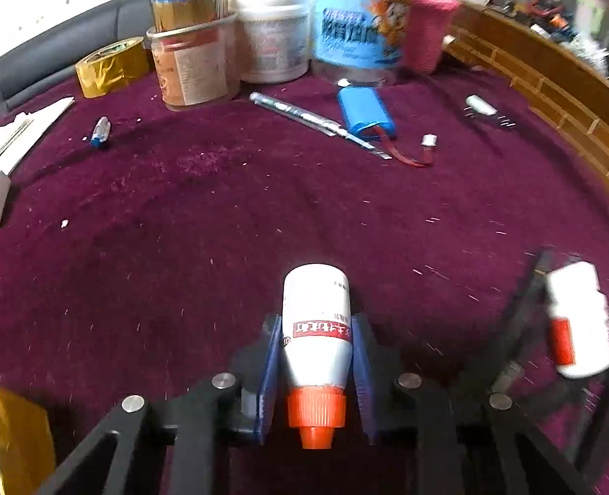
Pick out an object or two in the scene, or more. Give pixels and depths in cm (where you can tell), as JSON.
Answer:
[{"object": "gold box", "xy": [9, 434]}, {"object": "white bottle", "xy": [314, 325], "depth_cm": 10.7}, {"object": "maroon bench", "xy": [182, 242], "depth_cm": 16.2}]

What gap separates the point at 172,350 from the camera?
12.6cm

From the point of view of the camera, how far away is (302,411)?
0.310ft

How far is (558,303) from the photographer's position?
111 millimetres

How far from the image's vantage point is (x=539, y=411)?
0.094 meters

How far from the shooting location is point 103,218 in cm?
17.2

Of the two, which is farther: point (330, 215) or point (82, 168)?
point (82, 168)

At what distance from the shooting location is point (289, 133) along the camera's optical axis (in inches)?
8.82

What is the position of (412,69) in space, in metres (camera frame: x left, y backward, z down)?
(-0.125, -0.300, -0.210)

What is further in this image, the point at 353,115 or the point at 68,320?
the point at 353,115

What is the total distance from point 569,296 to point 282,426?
148mm

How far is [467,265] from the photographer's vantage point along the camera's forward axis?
0.158 metres

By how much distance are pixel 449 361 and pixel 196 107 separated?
0.275 m

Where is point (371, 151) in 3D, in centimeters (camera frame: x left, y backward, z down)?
(-4.9, -21.3, -7.0)

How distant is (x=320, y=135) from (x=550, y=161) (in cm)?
24.0

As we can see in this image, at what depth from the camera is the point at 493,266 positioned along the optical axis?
15.7 cm

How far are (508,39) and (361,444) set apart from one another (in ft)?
3.407

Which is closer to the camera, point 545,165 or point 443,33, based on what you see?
point 545,165
